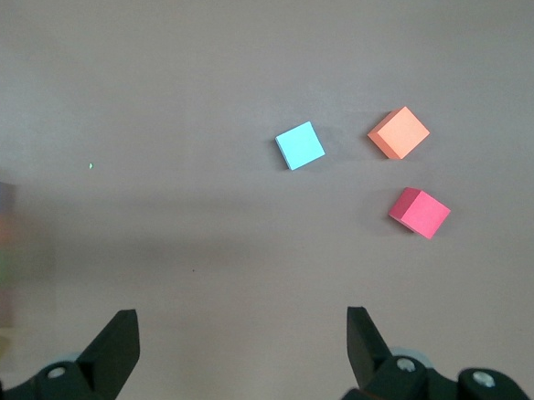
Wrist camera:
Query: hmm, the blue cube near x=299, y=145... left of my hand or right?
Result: I'm going with right.
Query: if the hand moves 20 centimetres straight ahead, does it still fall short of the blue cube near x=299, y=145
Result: Yes.
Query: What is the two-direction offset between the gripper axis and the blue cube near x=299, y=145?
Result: It's 6.7 centimetres to the right and 7.7 centimetres up in the gripper's frame.
